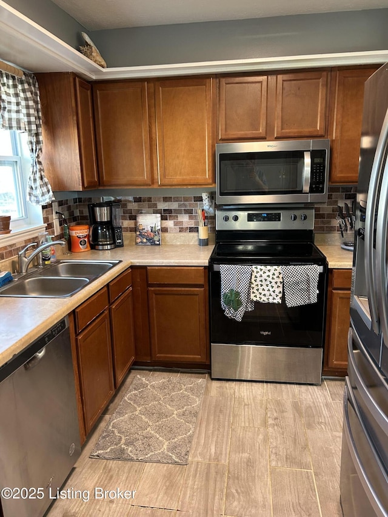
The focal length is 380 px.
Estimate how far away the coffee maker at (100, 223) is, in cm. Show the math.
Opposite edges: (98, 202), (103, 249)
Real span ≈ 37.9 cm
Apparent span = √((103 - 98)² + (249 - 202)²) = 47 px
Distance from the camera = focal length · real span / apparent span = 380 · 37.9 / 47 = 306.4 cm
